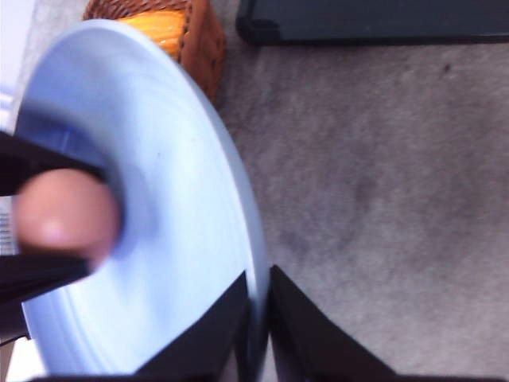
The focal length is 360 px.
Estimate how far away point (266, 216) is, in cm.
27.4
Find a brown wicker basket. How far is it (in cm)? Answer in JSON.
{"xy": [202, 43], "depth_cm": 28.4}
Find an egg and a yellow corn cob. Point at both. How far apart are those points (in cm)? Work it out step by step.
Egg: pixel (64, 210), depth ≈ 15.9 cm
Yellow corn cob: pixel (163, 25), depth ≈ 30.8 cm
Offset in the image plane ≈ 14.9 cm
Depth offset = 30.8 − 15.9 = 14.9 cm
Straight-line distance = √(offset in the image plane² + depth offset²) = √(14.9² + 14.9²) = 21.1 cm
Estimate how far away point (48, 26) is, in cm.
62.4
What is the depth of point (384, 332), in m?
0.208
